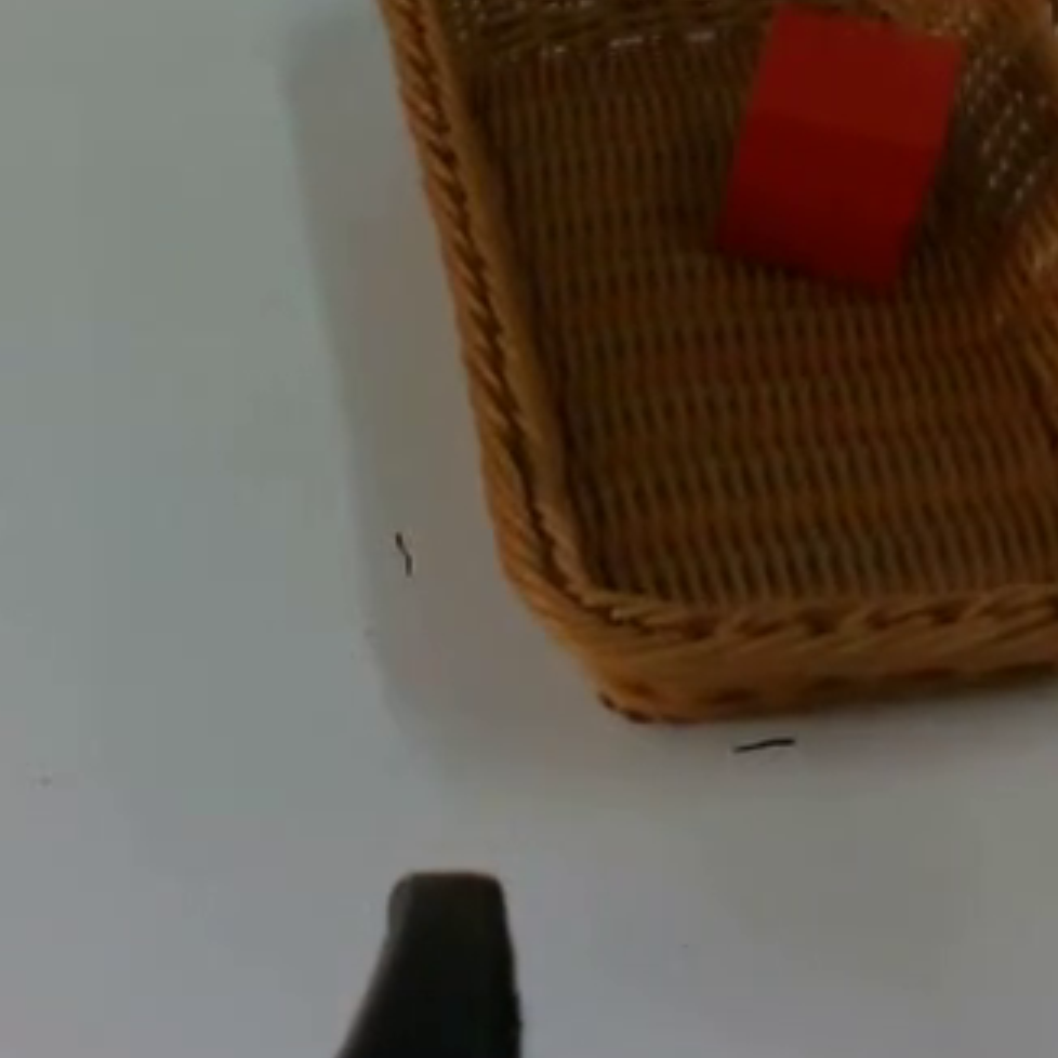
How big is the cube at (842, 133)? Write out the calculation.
Physical span ≈ 6.8 cm
Edge pixels: (807, 271), (872, 19)
Span in pixels = √((872 − 807)² + (271 − 19)²) = 260 px
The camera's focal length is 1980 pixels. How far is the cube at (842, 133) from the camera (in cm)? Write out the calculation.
Depth = focal length × physical span / span in pixels = 1980 × 6.8 / 260 = 51.8 cm
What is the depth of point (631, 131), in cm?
59.1
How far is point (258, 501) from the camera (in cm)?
51.5
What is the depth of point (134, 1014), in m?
0.423
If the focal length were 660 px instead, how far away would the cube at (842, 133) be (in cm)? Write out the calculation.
Depth = focal length × physical span / span in pixels = 660 × 6.8 / 260 = 17.3 cm
